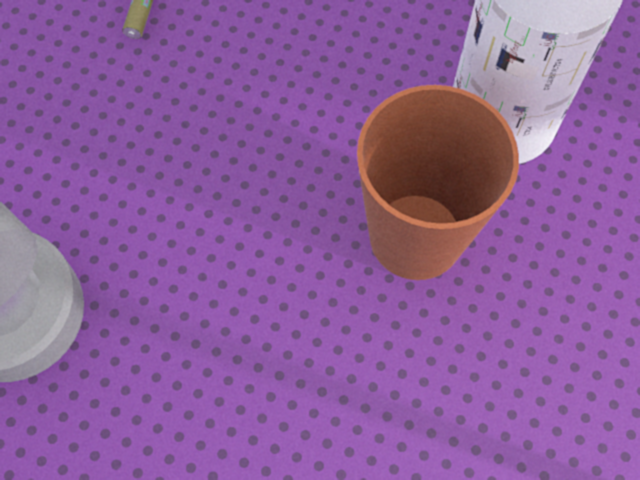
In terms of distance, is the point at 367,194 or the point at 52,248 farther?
the point at 52,248

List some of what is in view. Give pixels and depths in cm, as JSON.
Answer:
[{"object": "cup", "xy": [432, 176], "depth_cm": 57.2}]

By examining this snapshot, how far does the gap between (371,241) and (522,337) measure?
0.367 feet

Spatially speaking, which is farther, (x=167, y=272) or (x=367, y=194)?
(x=167, y=272)

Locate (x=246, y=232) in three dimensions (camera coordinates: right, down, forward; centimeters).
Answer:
(-4.8, -0.5, 58.9)

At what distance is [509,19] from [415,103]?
6.8cm

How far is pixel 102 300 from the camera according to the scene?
0.571 m

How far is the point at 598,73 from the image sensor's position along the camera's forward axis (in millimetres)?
636

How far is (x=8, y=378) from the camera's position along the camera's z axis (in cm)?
53.9

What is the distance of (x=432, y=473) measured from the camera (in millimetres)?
530

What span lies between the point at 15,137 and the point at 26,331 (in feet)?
0.514

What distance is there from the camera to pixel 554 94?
0.528 metres

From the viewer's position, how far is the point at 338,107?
62.5cm

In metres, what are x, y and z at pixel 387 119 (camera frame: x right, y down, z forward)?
(0.038, -0.068, 0.506)

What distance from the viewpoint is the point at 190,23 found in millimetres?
651

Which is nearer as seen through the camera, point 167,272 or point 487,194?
point 487,194

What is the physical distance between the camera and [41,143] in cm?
61.3

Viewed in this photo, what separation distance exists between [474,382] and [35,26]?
39.8 cm
